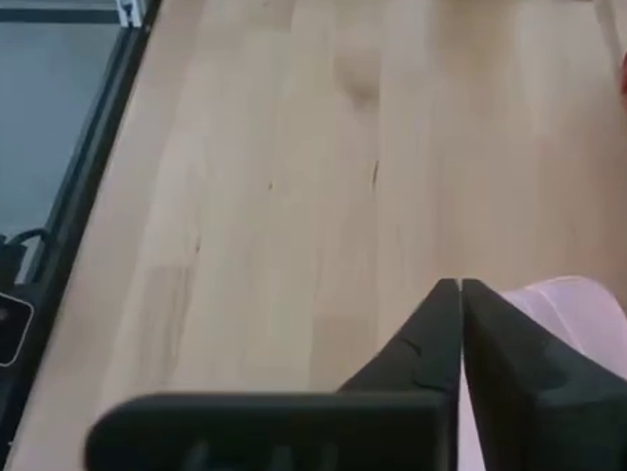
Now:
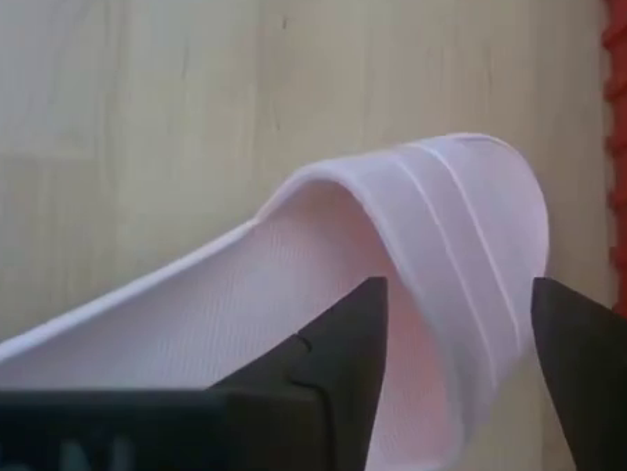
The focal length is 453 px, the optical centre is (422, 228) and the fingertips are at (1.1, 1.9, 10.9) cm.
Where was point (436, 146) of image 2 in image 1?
[541, 287]
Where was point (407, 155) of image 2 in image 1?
[524, 294]
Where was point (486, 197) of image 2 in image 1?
[572, 313]
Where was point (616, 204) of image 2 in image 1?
out of view
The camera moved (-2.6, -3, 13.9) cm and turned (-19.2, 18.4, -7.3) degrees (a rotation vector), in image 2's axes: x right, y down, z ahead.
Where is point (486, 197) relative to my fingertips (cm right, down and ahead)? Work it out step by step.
Match in image 1: (572, 313)
Lens distortion: small
Without the rotation = (572, 313) rotated by (19.2, -18.4, 7.3) degrees = (418, 167)
Disparity in x = 418 - 486 = -68 px
Pixels from centre = 418 - 422 = -4 px
Depth = (focal length · move right - pixels from centre · move ahead) / disparity = (453 · (-2.6) - (-4) · 13.9) / (-68) = (-1177.8 - (-55.6)) / (-68) = -1122.2 / (-68) = 16.5 cm
Right of the camera = (x - centre x) · depth / focal length = (486 - 422) · 16.5 / 453 = 2.3 cm
Down from the camera = (y - centre y) · depth / focal length = (197 - 228) · 16.5 / 453 = -1.1 cm
Offset = (right, down, depth) - fingertips = (2.3, -1.1, 16.5) - (1.1, 1.9, 10.9) = (1.2, -3.0, 5.6) cm
Between the fingers? no
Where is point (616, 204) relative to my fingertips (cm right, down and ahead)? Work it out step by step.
Match in image 1: out of view, so can't triangulate
Estimated depth ≈ 25.1 cm
Right of the camera = (x - centre x) · depth / focal length = (616 - 422) · 25.1 / 453 = 10.7 cm
Down from the camera = (y - centre y) · depth / focal length = (204 - 228) · 25.1 / 453 = -1.3 cm
Offset = (right, down, depth) - fingertips = (10.7, -1.3, 25.1) - (1.1, 1.9, 10.9) = (9.6, -3.2, 14.2) cm
Between the fingers? no
